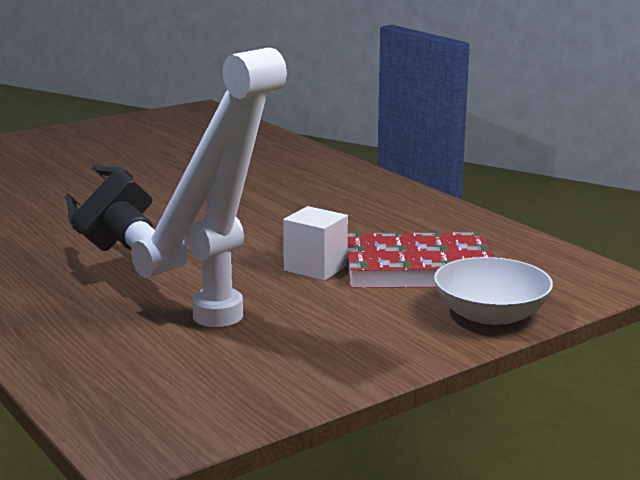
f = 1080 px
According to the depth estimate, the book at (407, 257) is 1.64 m from the camera.
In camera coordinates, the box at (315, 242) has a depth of 1.61 m.
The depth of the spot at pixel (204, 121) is 2.47 m.
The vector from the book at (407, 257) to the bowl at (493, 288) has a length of 0.15 m.
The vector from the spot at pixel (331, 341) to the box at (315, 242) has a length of 0.22 m.
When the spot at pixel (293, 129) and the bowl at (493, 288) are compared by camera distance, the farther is the spot at pixel (293, 129).
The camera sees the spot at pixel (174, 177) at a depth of 2.09 m.
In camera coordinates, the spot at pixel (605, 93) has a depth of 3.83 m.
